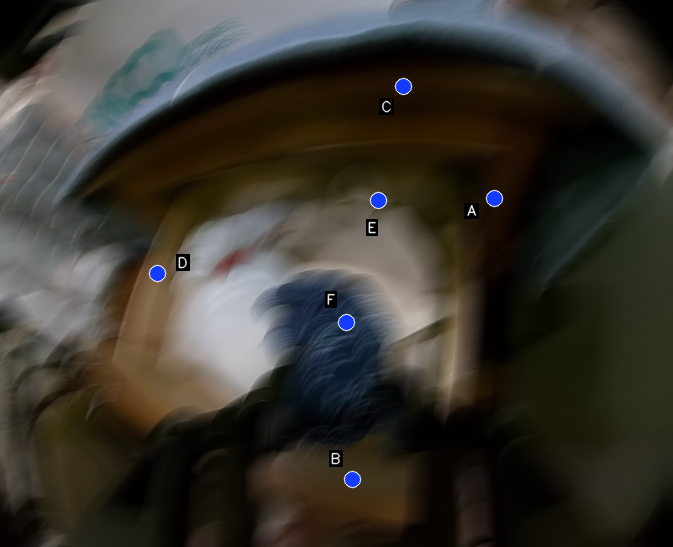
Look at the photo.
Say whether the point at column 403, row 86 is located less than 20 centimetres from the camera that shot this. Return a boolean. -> True
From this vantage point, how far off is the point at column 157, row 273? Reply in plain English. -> The photo places the point at column 157, row 273 at a depth of 28.8 centimetres.
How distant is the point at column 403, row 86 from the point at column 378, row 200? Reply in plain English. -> The distance of the point at column 378, row 200 from the point at column 403, row 86 is about 15.0 centimetres.
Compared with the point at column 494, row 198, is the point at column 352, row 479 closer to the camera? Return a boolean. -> True
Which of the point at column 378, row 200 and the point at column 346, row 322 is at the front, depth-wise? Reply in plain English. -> Checking the point at column 378, row 200 against the point at column 346, row 322, the one with less depth is the point at column 346, row 322.
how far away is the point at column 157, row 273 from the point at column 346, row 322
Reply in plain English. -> The actual distance between the point at column 346, row 322 and the point at column 157, row 273 is close to 30.7 centimetres.
